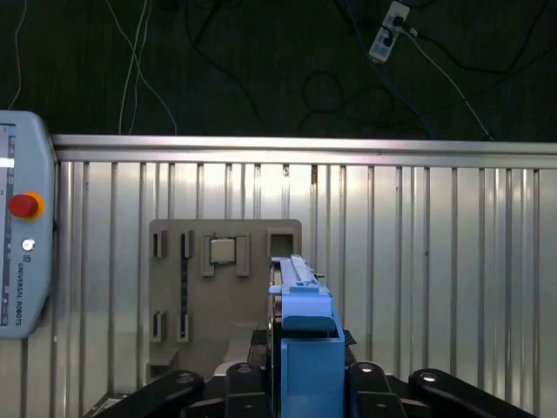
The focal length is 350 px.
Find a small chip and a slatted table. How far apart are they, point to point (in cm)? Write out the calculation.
Small chip: pixel (222, 251), depth ≈ 46.3 cm
Slatted table: pixel (435, 279), depth ≈ 48.7 cm
Gap in the image plane ≈ 30.1 cm
Depth gap = 48.7 − 46.3 = 2.4 cm
Total distance = √(gap in the image plane² + depth gap²) = √(30.1² + 2.4²) = 30.2 cm
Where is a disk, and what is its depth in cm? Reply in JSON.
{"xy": [300, 288], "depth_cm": 13.8}
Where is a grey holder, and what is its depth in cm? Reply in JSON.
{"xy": [187, 288], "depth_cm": 47.0}
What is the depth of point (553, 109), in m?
1.359
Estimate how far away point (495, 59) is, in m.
1.356
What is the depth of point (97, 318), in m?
0.477
